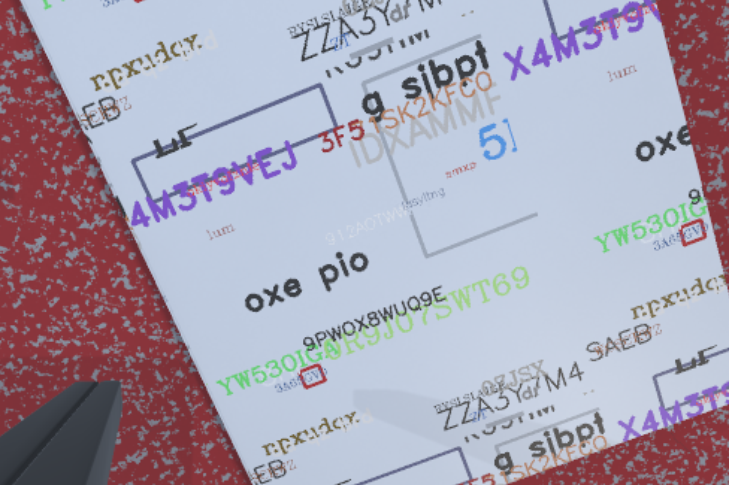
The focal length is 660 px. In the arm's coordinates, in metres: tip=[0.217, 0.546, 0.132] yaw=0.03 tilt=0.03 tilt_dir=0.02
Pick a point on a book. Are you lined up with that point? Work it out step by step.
Book: pixel (407, 215)
Where the gripper would land: (153, 306)
Error right in the picture ≈ 0.061 m
Error up in the picture ≈ 0.025 m
Picture right, in the arm's axes = (cos(yaw), sin(yaw)) = (cos(0.03), sin(0.03)) = (1.000, 0.030)
Picture up, in the arm's axes = (-sin(yaw), cos(yaw)) = (-0.030, 1.000)
Move = error right × picture right + error up × picture up = 0.061 × (1.000, 0.030) + 0.025 × (-0.030, 1.000) = (0.060, 0.027) m
New position = tip + move = (0.217, 0.546) + (0.060, 0.027) = (0.277, 0.573) m
Length of the move = √(0.060² + 0.027²) = 0.066 m
Lined up (within 0.02 m)? 0.066 ≥ 0.02, so no
